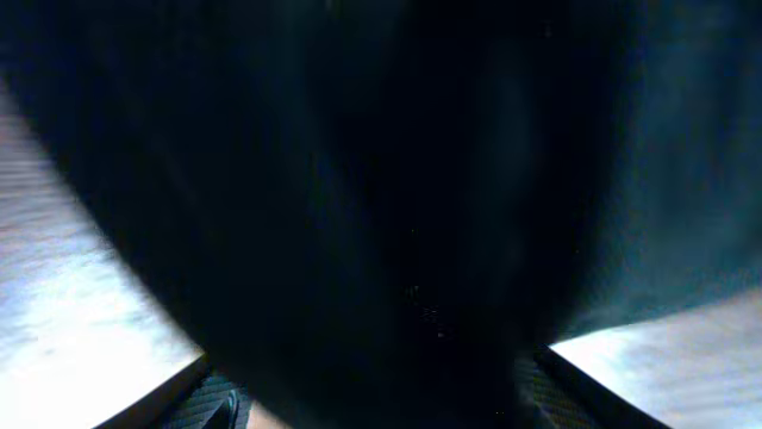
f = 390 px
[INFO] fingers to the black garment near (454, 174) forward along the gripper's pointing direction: 0.018 m
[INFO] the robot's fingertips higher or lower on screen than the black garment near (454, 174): Lower
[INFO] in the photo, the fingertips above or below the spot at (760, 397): Above
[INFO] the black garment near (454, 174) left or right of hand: Right
